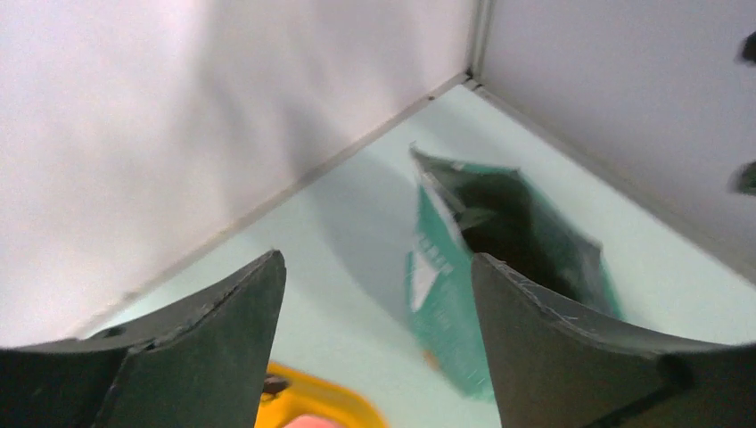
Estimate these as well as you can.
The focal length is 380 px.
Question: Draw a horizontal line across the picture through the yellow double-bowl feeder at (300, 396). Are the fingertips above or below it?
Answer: Above.

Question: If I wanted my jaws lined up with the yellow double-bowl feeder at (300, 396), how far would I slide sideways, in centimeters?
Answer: Left: 10.2 centimeters.

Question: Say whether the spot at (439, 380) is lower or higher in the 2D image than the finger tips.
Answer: Lower.

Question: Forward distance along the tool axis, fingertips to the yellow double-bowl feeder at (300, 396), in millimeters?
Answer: About 53 millimeters.

